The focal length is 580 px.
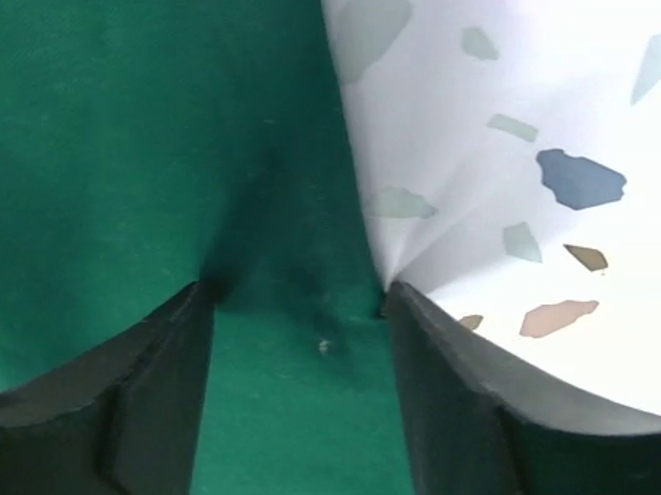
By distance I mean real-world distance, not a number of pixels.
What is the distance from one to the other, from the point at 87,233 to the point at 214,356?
53 mm

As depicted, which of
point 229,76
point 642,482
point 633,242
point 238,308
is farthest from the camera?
point 238,308

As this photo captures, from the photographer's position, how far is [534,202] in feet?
0.421

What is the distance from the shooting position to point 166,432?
0.098 meters

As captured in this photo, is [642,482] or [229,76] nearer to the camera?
[642,482]

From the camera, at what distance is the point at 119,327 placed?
164mm

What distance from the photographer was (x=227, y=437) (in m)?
0.200

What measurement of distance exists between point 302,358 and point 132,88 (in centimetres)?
9.0

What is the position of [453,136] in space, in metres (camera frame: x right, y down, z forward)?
(0.025, -0.023, 0.118)

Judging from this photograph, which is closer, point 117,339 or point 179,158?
point 117,339

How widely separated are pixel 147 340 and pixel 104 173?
47 millimetres

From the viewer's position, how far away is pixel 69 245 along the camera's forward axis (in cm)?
14.5

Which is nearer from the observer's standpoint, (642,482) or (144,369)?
(642,482)

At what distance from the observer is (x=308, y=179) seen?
0.127 meters

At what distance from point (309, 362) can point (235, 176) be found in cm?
6.6

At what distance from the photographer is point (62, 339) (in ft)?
0.555

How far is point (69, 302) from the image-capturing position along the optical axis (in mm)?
159

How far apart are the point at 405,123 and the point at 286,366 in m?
0.086

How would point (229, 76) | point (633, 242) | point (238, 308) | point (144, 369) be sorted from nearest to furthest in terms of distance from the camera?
point (144, 369) → point (229, 76) → point (633, 242) → point (238, 308)

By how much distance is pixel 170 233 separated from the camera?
0.458 ft

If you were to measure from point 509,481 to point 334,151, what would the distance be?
76 millimetres

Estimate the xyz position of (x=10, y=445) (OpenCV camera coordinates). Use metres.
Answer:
(-0.027, 0.017, 0.047)

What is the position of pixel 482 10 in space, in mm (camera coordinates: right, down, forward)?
(27, -42, 101)
